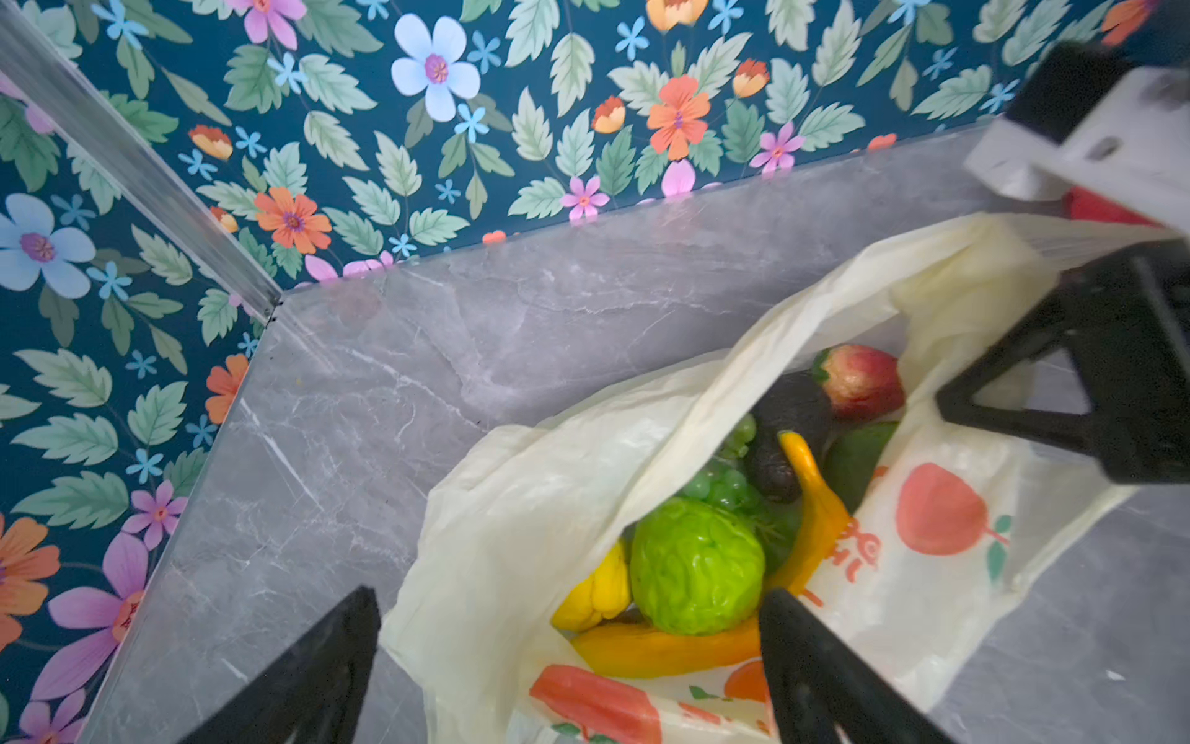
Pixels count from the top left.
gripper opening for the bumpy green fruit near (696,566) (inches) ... 2.7
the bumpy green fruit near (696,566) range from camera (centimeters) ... 21.4
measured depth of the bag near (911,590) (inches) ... 7.1
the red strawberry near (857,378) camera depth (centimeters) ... 28.5
